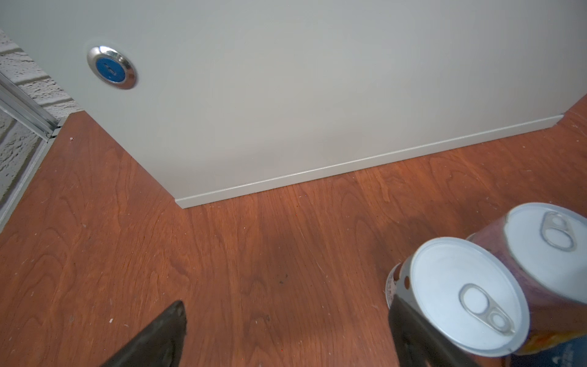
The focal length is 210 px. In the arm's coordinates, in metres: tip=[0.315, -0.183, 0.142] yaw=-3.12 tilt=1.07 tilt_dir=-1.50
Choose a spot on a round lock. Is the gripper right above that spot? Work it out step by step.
Round lock: at (111, 66)
Spot straight below the gripper: (298, 328)
Offset right in the picture: about -0.115 m
Offset up in the picture: about 0.136 m
Picture right, in the arm's axes = (cos(yaw), sin(yaw)) = (cos(-3.12), sin(-3.12)) = (-1.000, -0.022)
Picture up, in the arm's axes = (-sin(yaw), cos(yaw)) = (0.022, -1.000)
Move = offset right * picture right + offset up * picture up = -0.115 * (-1.000, -0.022) + 0.136 * (0.022, -1.000) = (0.118, -0.133) m
Target = tip + move = (0.315, -0.183) + (0.118, -0.133) = (0.433, -0.316) m
Distance to move = sqrt(0.118^2 + (-0.133)^2) = 0.178 m
Lined up (within 0.02 m)? 0.178 >= 0.02, so no
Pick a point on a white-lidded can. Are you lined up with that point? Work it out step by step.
White-lidded can: at (455, 283)
Spot straight below the gripper: (298, 328)
Offset right in the picture: about 0.123 m
Offset up in the picture: about 0.022 m
Picture right, in the arm's axes = (cos(yaw), sin(yaw)) = (cos(-3.12), sin(-3.12)) = (-1.000, -0.022)
Picture up, in the arm's axes = (-sin(yaw), cos(yaw)) = (0.022, -1.000)
Move = offset right * picture right + offset up * picture up = 0.123 * (-1.000, -0.022) + 0.022 * (0.022, -1.000) = (-0.123, -0.025) m
Target = tip + move = (0.315, -0.183) + (-0.123, -0.025) = (0.192, -0.208) m
Distance to move = sqrt((-0.123)^2 + (-0.025)^2) = 0.126 m
Lined up (within 0.02 m)? 0.126 >= 0.02, so no
